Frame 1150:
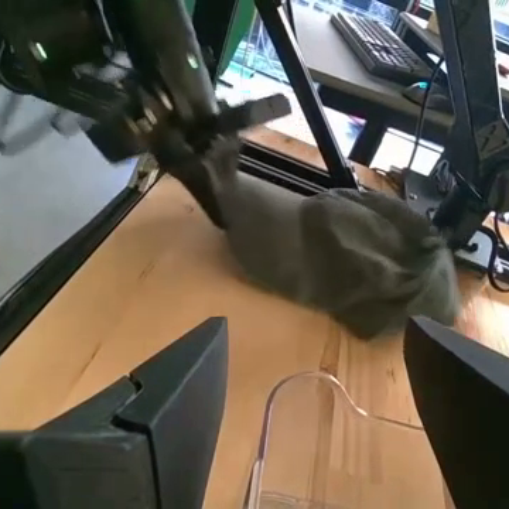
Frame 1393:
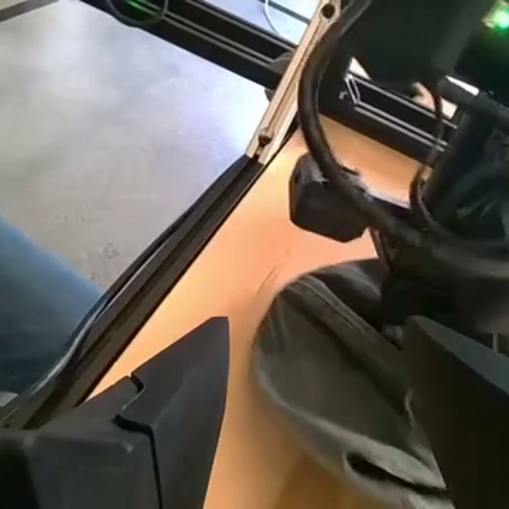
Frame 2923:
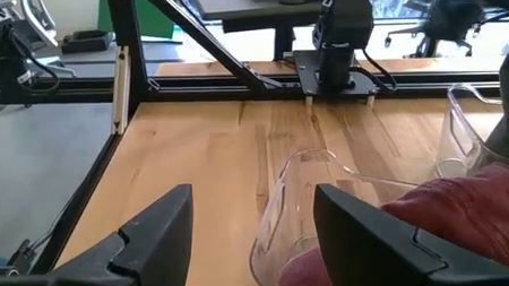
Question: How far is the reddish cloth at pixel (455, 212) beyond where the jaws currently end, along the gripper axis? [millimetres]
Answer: About 127 millimeters along the axis.

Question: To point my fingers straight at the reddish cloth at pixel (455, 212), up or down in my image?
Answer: Down, in the image.

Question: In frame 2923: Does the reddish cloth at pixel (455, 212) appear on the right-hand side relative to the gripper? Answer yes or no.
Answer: Yes

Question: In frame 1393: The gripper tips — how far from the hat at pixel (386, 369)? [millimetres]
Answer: Around 158 millimeters to the hat at pixel (386, 369).

